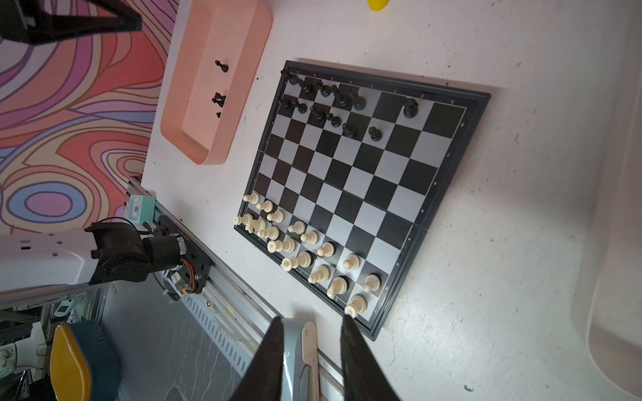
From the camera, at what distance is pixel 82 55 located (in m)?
0.483

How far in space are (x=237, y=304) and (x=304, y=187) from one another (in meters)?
0.231

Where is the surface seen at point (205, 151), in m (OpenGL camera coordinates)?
(-0.202, 0.088, -0.437)

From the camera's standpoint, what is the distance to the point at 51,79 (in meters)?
0.463

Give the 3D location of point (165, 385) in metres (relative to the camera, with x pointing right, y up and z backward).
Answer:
(-0.309, -0.371, -0.481)

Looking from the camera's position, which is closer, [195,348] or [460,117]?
[460,117]

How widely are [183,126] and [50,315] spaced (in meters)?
1.038

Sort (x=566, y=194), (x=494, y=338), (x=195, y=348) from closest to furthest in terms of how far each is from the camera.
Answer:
(x=566, y=194), (x=494, y=338), (x=195, y=348)

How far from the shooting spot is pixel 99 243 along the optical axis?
1.122 feet

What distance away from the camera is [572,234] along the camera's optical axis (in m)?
0.181

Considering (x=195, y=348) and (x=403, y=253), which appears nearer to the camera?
(x=403, y=253)

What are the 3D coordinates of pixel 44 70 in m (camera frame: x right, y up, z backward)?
(-0.533, 0.246, -0.452)

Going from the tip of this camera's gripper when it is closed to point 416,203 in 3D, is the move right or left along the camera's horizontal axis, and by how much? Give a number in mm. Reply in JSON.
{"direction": "right", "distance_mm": 108}

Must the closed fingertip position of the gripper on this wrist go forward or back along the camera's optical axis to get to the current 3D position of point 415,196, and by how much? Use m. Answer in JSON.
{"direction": "forward", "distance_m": 0.130}

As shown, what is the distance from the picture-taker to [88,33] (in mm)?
185

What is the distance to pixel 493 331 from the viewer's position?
20.5cm

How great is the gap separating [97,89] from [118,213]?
0.302 metres

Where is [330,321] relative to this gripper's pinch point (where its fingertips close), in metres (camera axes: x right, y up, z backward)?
(0.028, -0.096, -0.195)

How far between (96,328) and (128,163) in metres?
0.454

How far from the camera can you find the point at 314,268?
0.929 ft

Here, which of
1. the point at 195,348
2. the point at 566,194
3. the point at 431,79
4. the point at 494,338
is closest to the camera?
the point at 566,194

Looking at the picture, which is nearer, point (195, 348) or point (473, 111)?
point (473, 111)

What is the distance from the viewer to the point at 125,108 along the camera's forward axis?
56.9 centimetres

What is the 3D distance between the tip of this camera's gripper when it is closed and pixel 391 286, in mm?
166

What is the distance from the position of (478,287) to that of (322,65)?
30.6 cm

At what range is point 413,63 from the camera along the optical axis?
250mm

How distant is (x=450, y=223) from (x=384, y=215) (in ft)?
0.209
